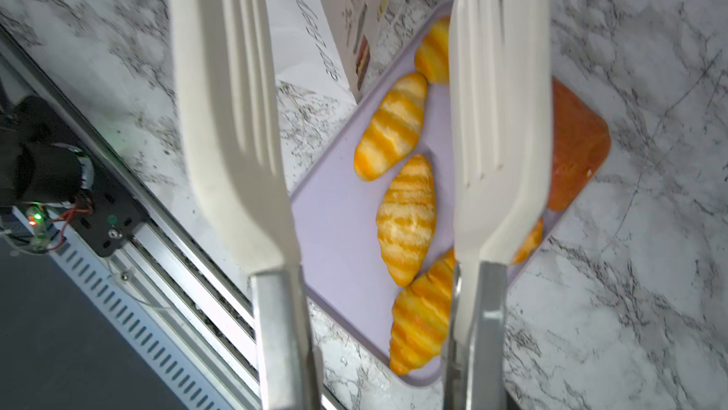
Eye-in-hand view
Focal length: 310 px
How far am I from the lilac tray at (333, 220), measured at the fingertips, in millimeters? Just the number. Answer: 292
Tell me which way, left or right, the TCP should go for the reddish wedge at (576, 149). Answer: right
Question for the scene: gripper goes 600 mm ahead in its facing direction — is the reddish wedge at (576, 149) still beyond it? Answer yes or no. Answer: No.
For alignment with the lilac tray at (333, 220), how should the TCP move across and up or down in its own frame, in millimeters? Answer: left by 69 and down by 104
